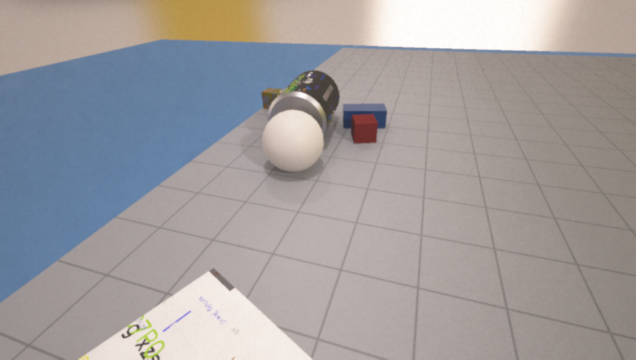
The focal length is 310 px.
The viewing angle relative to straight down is 57°.
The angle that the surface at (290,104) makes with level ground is 90°.
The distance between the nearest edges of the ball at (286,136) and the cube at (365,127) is 6.0 centimetres.
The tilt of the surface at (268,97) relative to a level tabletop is 89°.
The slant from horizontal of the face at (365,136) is 90°.
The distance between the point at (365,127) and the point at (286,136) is 12.8 centimetres.
